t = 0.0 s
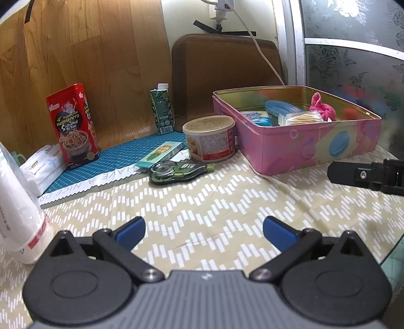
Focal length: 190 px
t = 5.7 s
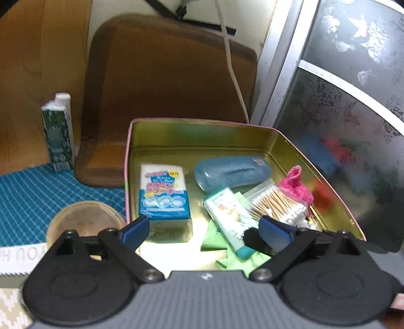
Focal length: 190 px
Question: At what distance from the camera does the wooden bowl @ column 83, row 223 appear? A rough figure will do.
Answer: 0.15 meters

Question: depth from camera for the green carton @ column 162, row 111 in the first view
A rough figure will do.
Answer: 0.44 meters

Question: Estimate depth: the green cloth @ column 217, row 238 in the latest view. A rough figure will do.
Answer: 0.22 meters

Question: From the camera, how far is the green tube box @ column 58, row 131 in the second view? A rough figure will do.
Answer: 0.23 meters

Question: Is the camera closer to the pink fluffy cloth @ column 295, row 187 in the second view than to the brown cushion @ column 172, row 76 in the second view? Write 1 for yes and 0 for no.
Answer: 1

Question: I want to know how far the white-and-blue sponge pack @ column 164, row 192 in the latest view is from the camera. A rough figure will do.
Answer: 0.22 meters

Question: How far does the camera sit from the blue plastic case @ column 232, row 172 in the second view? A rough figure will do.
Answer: 0.29 meters

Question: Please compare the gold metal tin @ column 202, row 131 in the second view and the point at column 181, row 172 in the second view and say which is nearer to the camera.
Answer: The point at column 181, row 172 in the second view

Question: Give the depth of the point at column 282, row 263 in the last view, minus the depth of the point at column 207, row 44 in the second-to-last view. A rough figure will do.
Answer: -0.38 meters

